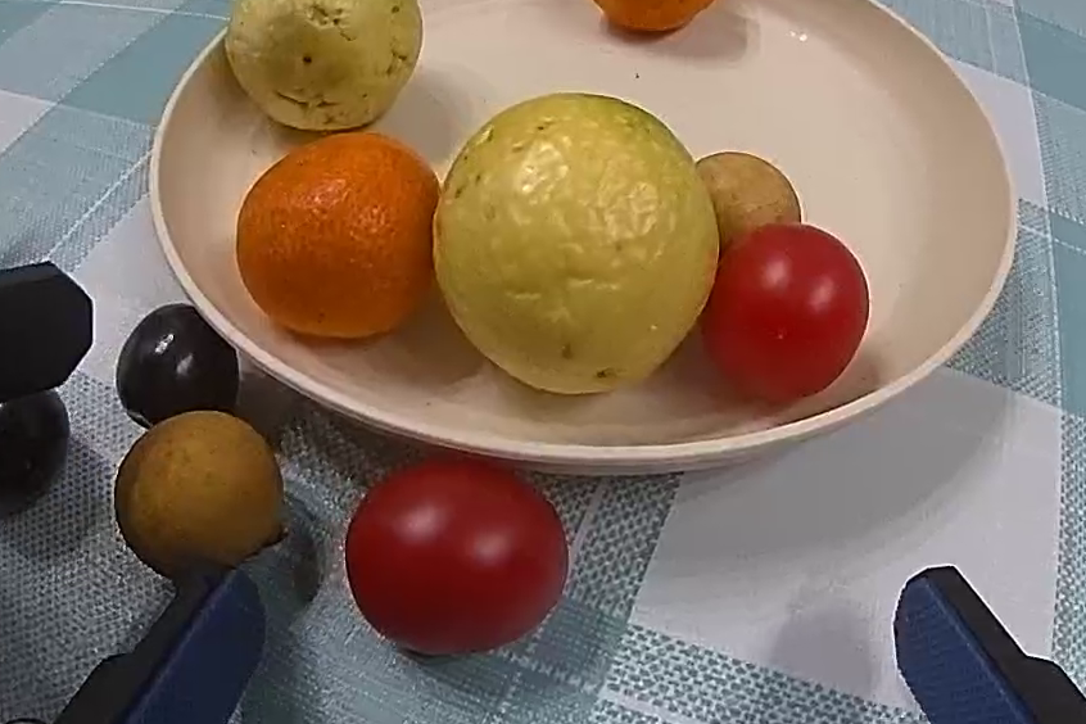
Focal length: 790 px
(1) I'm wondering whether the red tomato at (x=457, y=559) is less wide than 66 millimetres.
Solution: yep
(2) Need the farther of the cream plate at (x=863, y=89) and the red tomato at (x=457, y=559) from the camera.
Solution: the cream plate
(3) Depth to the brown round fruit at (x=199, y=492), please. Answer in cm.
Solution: approx. 10.6 centimetres
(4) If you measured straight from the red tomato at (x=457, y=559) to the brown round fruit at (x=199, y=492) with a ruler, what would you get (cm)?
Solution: approx. 4.0 centimetres
